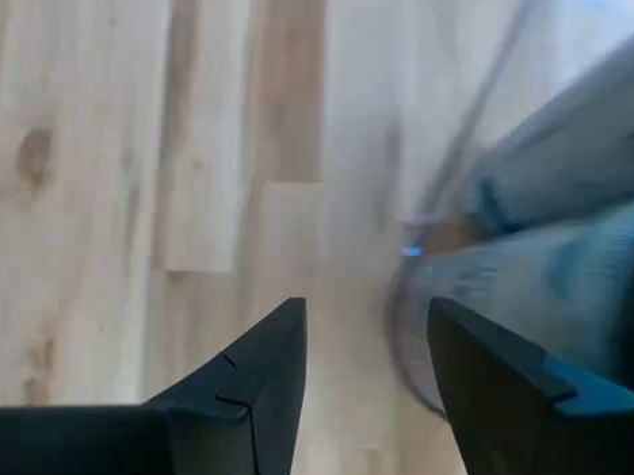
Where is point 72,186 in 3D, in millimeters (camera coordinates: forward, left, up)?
(235, 129, 27)

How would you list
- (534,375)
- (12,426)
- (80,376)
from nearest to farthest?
1. (12,426)
2. (534,375)
3. (80,376)

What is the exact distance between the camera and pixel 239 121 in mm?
239

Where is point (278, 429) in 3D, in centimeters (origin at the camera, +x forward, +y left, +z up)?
(7.2, 0.6, -3.2)

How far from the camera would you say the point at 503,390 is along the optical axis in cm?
6.9

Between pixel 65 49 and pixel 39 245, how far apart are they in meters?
0.11

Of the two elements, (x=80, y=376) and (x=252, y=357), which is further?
(x=80, y=376)

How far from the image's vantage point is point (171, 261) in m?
0.23

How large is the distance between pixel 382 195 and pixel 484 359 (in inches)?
6.52

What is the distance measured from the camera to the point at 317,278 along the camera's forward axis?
9.04 inches

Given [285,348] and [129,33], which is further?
[129,33]

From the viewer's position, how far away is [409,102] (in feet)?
0.79

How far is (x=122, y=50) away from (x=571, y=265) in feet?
0.80

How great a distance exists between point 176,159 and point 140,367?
110mm

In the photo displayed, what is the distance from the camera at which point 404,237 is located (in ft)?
0.76

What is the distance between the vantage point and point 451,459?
22.0 centimetres

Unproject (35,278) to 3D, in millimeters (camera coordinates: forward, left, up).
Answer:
(230, 145, -21)

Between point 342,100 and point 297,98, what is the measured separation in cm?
2.4

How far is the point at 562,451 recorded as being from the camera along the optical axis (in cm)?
5.4

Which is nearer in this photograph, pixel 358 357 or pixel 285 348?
pixel 285 348

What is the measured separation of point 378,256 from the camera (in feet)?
0.76

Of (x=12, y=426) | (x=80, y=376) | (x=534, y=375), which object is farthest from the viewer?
(x=80, y=376)

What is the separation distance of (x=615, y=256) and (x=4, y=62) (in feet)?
0.97
